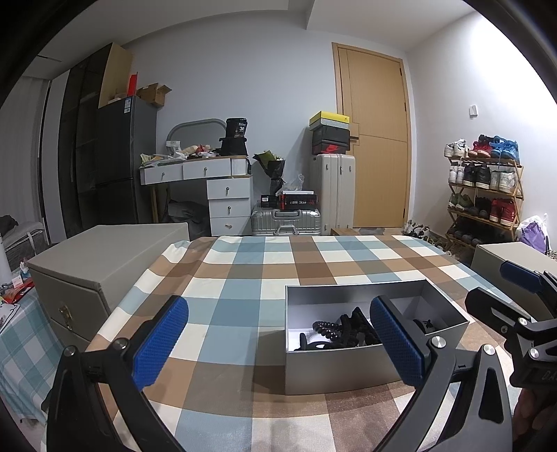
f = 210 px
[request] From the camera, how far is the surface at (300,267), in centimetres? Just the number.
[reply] 41.8
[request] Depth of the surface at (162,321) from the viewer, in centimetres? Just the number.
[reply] 7.4
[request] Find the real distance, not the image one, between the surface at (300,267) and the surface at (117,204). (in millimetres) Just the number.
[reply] 1915
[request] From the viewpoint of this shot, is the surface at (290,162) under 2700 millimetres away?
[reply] Yes
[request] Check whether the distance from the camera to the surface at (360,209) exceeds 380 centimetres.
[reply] No
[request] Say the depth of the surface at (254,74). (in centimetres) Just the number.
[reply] 168.3
